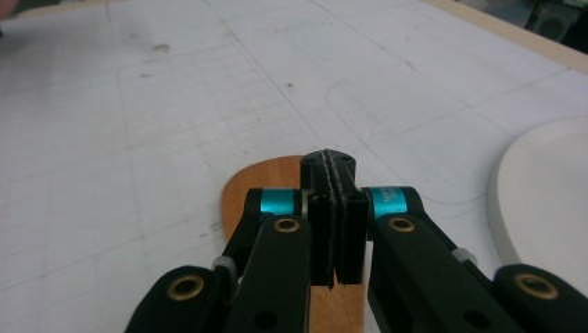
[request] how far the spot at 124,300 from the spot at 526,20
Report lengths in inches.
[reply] 101 inches.
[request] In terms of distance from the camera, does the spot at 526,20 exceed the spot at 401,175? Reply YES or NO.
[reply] YES.
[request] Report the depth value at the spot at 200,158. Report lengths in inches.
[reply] 8 inches.
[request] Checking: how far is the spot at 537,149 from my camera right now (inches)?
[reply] 7 inches.
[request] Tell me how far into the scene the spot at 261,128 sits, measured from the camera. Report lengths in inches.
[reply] 9 inches.
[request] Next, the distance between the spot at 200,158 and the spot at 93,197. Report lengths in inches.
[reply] 3 inches.
